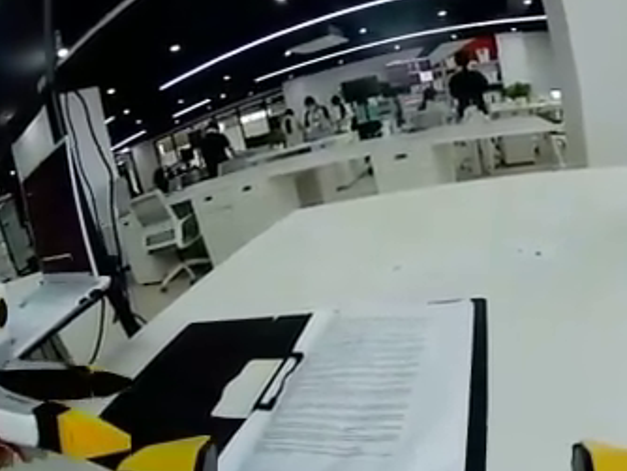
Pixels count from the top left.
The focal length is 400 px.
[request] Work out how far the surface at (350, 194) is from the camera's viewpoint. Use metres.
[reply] It's about 4.27 m away.
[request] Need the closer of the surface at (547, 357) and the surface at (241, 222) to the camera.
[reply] The surface at (547, 357).
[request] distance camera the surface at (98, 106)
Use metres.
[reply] Around 4.29 m.
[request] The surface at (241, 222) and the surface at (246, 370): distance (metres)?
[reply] Roughly 2.45 m.
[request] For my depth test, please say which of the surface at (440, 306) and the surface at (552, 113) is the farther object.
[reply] I think the surface at (552, 113).
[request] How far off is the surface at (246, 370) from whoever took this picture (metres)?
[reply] It's roughly 0.47 m from the lens.
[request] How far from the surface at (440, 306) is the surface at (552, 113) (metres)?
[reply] I'd say 4.83 m.
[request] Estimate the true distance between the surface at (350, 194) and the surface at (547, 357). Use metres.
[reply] Best guess: 4.00 m.
